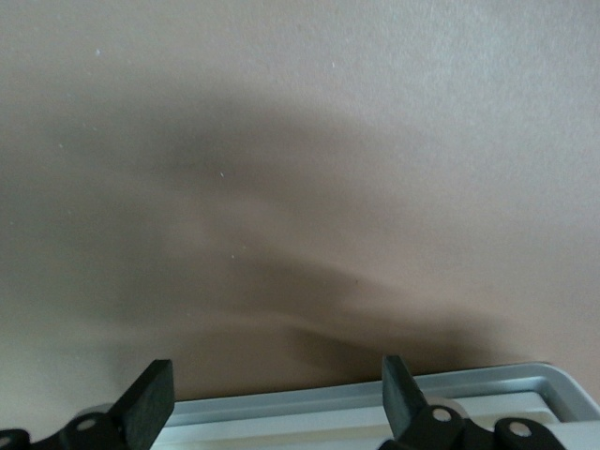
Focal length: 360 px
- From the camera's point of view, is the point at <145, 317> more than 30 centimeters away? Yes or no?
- No.
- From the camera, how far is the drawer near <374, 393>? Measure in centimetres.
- Around 20.1 centimeters.
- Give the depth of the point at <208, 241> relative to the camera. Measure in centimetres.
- Around 19.7 centimeters.
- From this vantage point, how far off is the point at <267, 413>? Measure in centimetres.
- Around 20.6 centimeters.
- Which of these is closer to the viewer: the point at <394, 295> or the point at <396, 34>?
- The point at <396, 34>.
